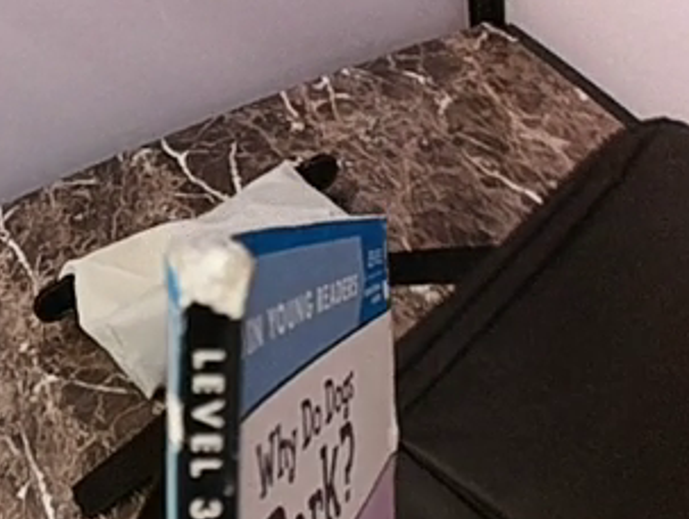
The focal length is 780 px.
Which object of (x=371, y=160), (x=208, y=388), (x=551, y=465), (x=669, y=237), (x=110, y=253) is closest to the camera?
(x=208, y=388)

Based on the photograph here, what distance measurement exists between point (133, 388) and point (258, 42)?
1.286 ft

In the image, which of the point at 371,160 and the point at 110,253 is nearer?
the point at 110,253

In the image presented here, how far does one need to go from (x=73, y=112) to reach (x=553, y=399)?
0.517 meters

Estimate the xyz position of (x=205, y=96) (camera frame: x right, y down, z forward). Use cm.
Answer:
(-13.2, -16.1, 74.9)

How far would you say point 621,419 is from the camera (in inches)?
14.13

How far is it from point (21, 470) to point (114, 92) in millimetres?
384

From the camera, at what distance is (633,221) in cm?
43.6

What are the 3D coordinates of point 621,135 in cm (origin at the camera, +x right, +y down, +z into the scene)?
(18.0, -8.2, 48.3)

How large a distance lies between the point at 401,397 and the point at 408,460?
0.039 m

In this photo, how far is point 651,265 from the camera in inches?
16.26

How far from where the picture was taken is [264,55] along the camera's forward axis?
0.750 meters

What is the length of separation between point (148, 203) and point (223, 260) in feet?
1.899

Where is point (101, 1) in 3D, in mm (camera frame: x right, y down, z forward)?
(-205, -232, 640)

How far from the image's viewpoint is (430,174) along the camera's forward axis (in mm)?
606

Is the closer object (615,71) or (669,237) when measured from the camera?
(669,237)

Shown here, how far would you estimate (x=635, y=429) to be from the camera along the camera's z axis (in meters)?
0.354

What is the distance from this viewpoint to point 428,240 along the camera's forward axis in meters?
0.554

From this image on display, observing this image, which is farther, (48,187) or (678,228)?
(48,187)

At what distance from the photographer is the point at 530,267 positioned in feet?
1.426

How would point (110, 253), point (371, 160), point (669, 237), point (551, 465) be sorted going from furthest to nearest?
point (371, 160) → point (110, 253) → point (669, 237) → point (551, 465)

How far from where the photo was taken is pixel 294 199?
1.697 ft

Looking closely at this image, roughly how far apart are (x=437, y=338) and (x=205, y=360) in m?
0.364
